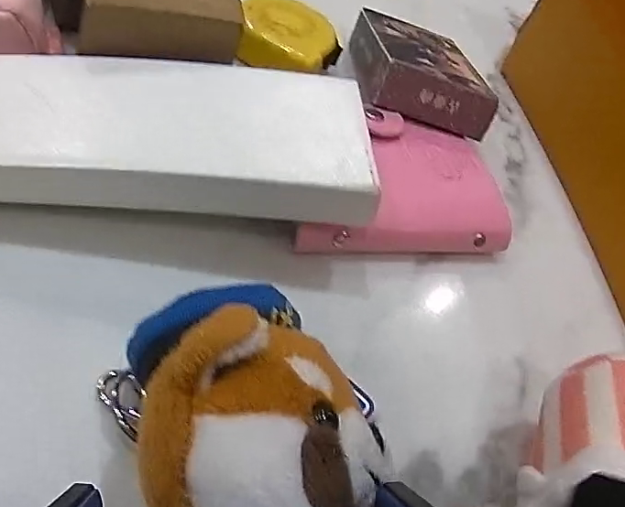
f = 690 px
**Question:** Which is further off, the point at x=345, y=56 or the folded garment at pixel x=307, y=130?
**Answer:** Folded garment not visible

**Question:** Locate the pink wallet with one point.
**Answer:** x=430, y=199

**Question:** Can the camera see the fox plush right now? (Y/N)
**Answer:** Y

**Question:** Tell me the distance from the camera to the point at x=266, y=415. (Unit: meters) Just the number.
**Answer:** 0.134

